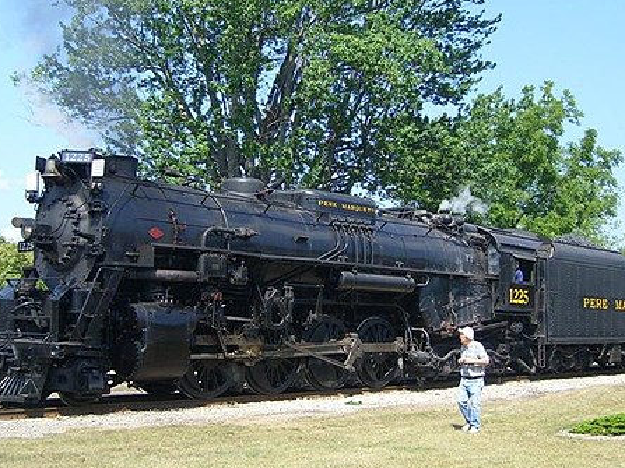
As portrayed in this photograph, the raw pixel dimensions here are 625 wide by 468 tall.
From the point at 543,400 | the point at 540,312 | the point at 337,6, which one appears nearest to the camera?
the point at 543,400

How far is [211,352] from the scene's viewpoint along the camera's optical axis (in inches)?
651

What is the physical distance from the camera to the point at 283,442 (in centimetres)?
1165

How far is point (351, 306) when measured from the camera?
19.4m

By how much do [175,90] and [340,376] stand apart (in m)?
14.1

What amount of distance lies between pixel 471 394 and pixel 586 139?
42.2 meters

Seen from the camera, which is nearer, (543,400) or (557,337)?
(543,400)

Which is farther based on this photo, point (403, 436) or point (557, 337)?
point (557, 337)

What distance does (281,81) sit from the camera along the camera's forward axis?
30532 millimetres

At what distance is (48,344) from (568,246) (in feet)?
54.2

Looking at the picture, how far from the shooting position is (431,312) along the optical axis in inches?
822

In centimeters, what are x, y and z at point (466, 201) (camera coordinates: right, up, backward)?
(622, 130, -3608)

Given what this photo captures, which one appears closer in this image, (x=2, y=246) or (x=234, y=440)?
(x=234, y=440)

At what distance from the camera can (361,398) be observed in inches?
694

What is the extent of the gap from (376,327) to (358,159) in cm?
1292

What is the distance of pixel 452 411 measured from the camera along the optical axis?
15.6 meters

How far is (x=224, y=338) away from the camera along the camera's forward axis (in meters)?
16.2

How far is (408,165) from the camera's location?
102 feet

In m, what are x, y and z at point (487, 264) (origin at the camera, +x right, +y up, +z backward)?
(4.45, -0.78, -22.65)

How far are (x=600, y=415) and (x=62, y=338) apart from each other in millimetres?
9061

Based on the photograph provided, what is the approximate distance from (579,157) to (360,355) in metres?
37.4

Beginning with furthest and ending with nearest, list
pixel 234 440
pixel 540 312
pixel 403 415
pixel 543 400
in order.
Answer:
1. pixel 540 312
2. pixel 543 400
3. pixel 403 415
4. pixel 234 440

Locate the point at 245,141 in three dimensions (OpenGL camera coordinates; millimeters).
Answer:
(-2177, 2994, -29171)
